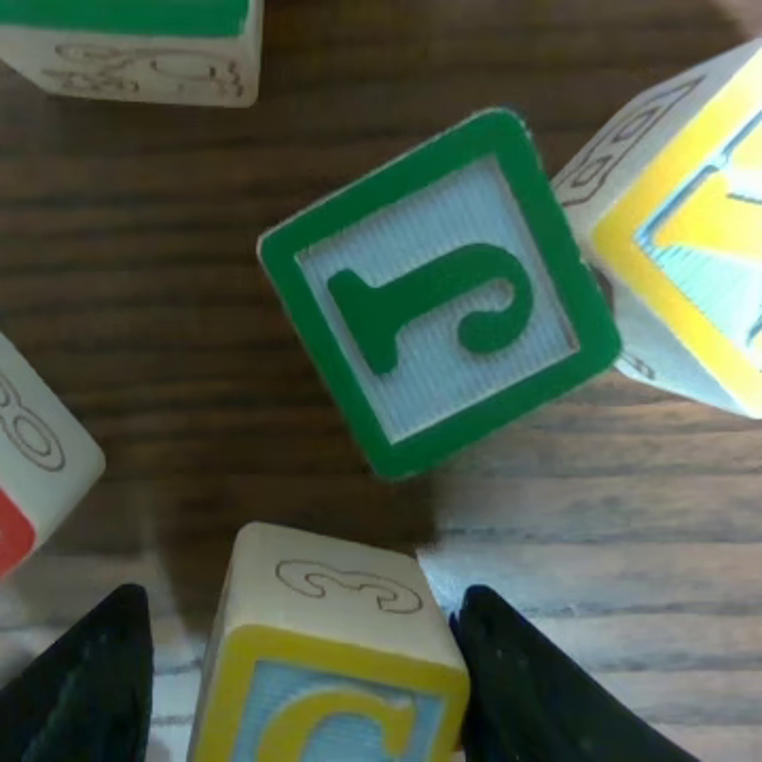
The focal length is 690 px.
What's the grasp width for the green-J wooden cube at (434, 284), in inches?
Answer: 1.2 inches
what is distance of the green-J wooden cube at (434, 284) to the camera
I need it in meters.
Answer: 0.071 meters
